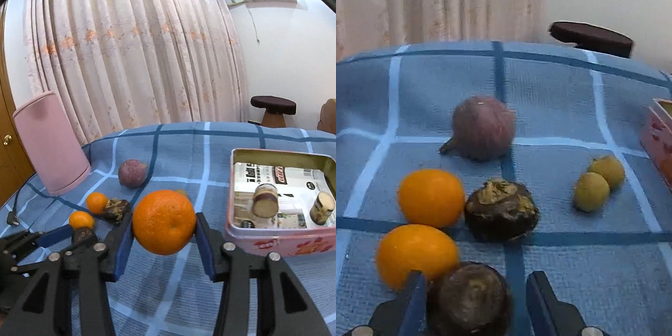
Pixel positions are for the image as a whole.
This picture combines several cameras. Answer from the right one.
How wide is the purple fruit at (482,134) from the gripper's point of view?
A: 4.8 centimeters B: 1.9 centimeters C: 7.5 centimeters D: 3.0 centimeters
A
How wide is the wrinkled dark fruit at (501,209) from the gripper's point of view?
A: 4.0 centimeters B: 2.0 centimeters C: 8.1 centimeters D: 1.0 centimeters
A
Give an estimate of the distance between the purple fruit at (482,134) and the wrinkled dark fruit at (501,209).
A: 6.7 centimeters B: 12.8 centimeters
A
How do the purple fruit at (482,134) and the dark brown round fruit at (469,305) compare, which is closer to the camera?
A: the dark brown round fruit B: the purple fruit
A
